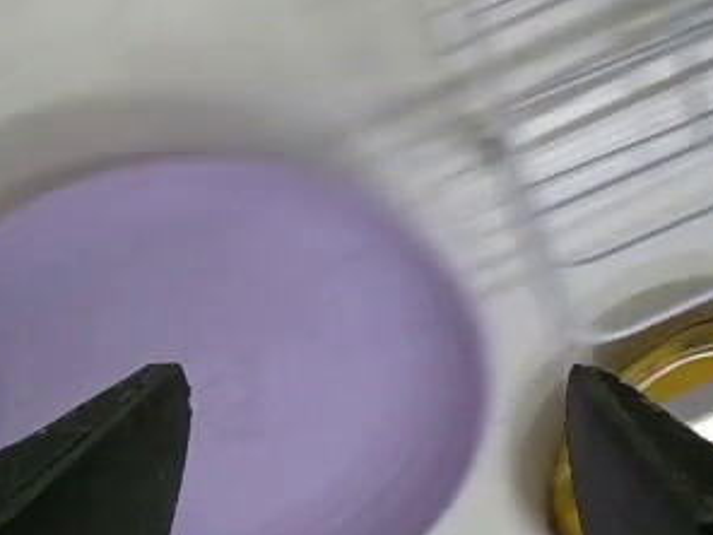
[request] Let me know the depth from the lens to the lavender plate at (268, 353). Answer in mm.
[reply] 336
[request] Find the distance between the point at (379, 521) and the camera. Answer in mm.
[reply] 373
